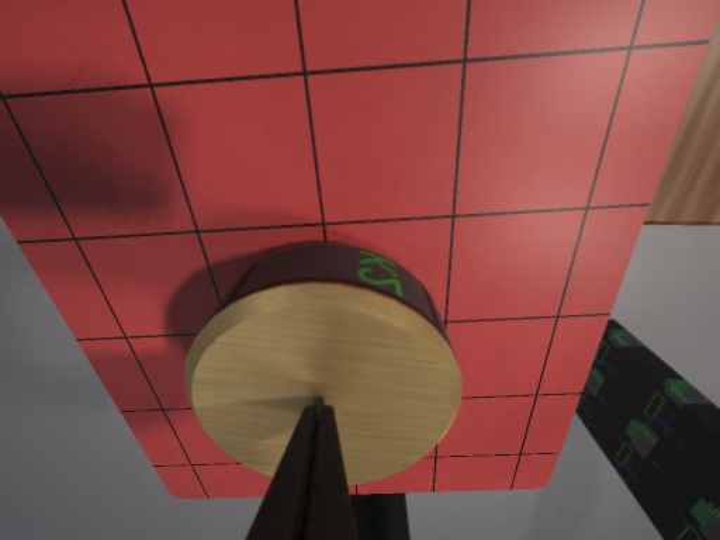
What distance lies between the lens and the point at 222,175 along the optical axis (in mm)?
97

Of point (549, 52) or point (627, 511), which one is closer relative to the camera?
point (549, 52)

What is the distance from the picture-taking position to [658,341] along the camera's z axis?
49.49 inches

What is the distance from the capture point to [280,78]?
0.085 meters

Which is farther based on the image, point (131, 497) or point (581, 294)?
point (131, 497)

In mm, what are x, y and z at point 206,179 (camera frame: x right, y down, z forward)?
(-48, -28, 98)

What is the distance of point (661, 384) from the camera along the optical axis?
926mm

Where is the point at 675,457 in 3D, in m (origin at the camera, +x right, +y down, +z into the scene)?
(0.881, 0.524, 0.882)

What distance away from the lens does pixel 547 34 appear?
8.0 centimetres

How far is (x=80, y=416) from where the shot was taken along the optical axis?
4.894 feet

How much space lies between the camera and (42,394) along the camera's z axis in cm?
142.4

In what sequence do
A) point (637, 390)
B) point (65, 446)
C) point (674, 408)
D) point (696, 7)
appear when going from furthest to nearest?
1. point (65, 446)
2. point (637, 390)
3. point (674, 408)
4. point (696, 7)

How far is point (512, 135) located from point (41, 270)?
6.47 inches

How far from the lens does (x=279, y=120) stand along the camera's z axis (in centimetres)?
9.0

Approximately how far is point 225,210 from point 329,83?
50 millimetres

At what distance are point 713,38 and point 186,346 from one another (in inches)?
7.52

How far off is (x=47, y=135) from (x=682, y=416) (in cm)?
131.9
